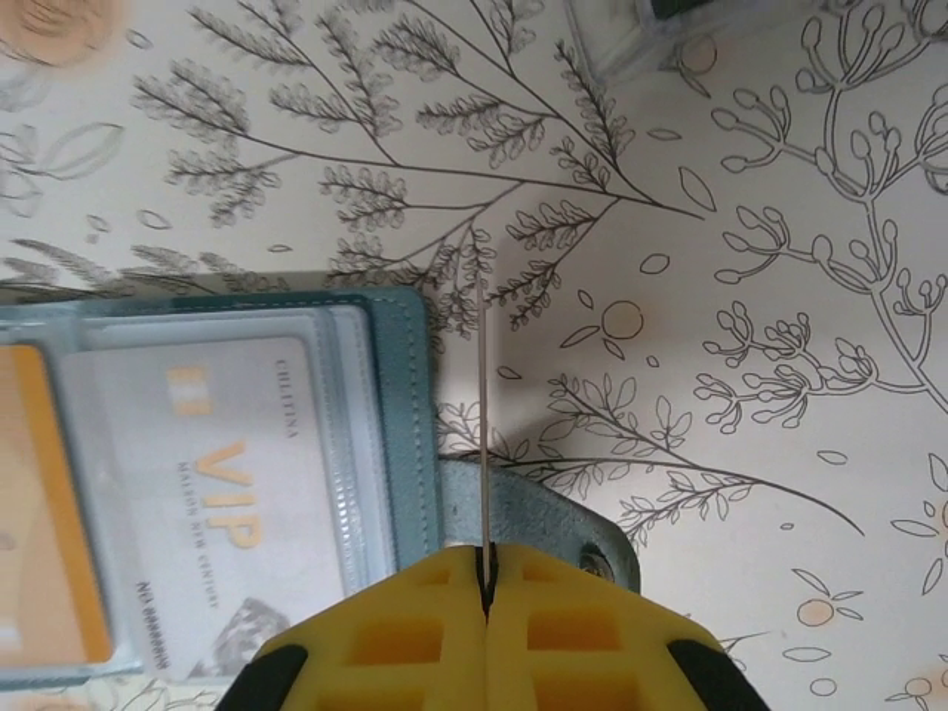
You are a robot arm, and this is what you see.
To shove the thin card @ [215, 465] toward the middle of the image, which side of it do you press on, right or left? Left.
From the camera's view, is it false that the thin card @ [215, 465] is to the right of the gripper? Yes.
